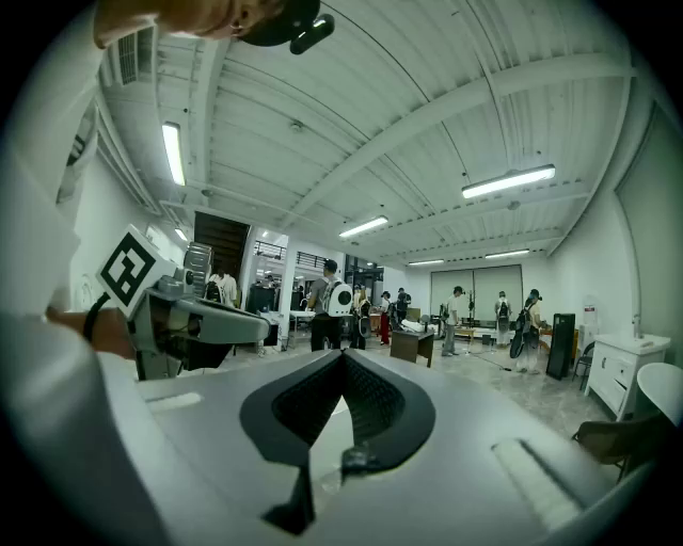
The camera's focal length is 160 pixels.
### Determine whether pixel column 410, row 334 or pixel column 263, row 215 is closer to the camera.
pixel column 410, row 334

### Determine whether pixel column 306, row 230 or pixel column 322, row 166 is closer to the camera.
pixel column 322, row 166

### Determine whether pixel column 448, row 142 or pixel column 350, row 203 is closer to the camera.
pixel column 448, row 142

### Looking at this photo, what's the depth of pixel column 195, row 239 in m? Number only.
3.02

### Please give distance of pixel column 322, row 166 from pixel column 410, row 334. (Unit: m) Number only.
2.72

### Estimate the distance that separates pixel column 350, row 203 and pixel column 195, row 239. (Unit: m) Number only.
3.71

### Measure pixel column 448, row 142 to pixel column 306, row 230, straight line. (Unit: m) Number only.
3.38

